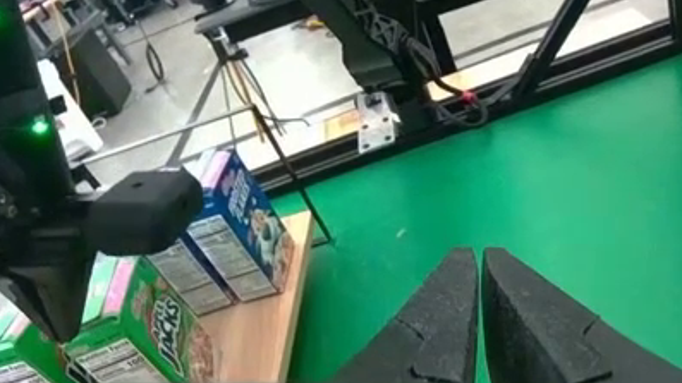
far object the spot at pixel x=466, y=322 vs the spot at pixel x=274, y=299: The spot at pixel x=274, y=299.
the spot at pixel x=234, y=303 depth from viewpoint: 54 centimetres.
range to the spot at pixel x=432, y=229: 58 centimetres.
